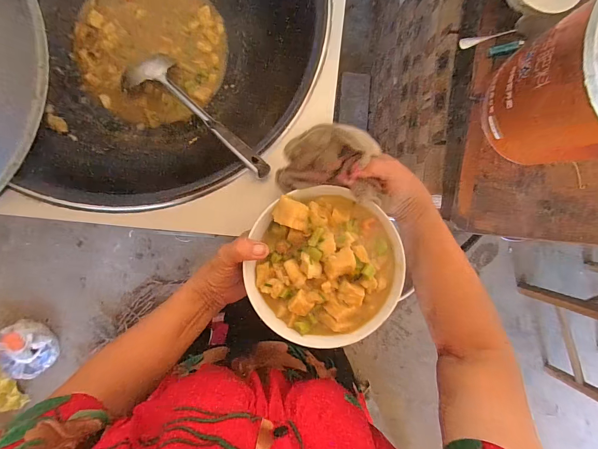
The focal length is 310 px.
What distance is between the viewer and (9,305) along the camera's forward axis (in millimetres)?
1053

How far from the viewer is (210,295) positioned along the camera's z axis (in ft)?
1.172

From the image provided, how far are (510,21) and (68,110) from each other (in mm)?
858

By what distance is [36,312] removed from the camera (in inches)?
41.90

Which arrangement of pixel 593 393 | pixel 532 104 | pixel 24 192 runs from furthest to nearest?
1. pixel 593 393
2. pixel 532 104
3. pixel 24 192

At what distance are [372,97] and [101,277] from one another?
46.26 inches

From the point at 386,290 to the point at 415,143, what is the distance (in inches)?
22.64

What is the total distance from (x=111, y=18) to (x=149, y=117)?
19.3 cm

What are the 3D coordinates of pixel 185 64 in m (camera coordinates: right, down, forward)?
(-0.225, -0.318, 0.613)

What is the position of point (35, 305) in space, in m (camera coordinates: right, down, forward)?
(-0.908, 0.278, 1.063)

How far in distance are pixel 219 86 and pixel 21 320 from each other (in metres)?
1.062

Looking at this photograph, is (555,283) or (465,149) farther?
(555,283)

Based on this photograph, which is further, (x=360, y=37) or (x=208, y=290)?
(x=360, y=37)

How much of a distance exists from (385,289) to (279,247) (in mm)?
127

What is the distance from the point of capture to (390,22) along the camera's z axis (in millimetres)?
1004

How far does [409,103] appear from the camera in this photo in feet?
2.764

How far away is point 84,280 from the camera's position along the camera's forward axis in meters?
1.082

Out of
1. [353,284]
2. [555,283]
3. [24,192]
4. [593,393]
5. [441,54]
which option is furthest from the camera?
[555,283]

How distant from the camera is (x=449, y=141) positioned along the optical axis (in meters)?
0.658

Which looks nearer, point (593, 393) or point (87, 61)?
point (87, 61)

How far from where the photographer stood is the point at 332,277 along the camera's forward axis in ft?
1.073

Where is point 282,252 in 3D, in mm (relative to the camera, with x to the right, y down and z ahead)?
(-18, 31, 345)

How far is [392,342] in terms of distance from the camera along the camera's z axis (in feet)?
4.066
